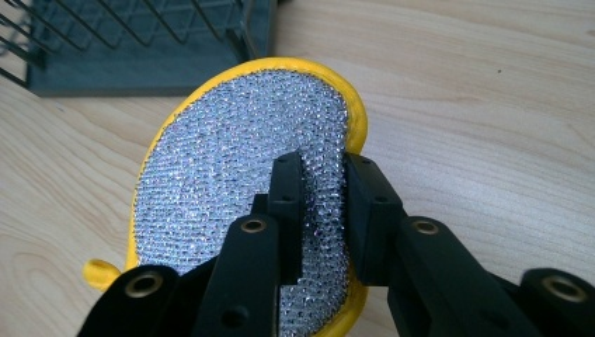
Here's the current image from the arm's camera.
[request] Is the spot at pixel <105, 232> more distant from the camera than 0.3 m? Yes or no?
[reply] No.
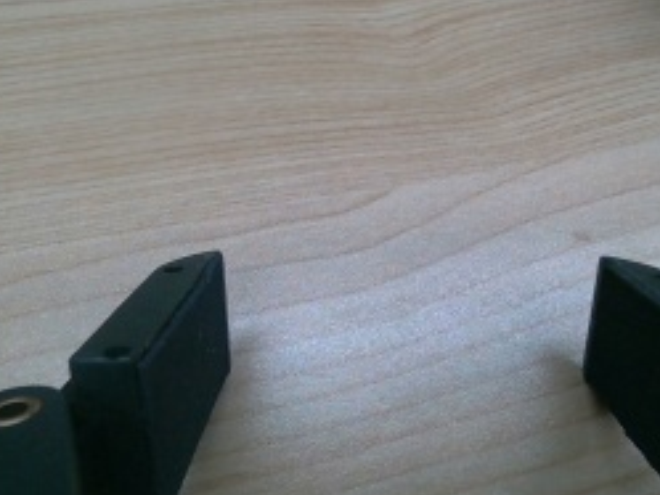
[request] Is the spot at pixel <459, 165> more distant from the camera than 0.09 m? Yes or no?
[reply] Yes.
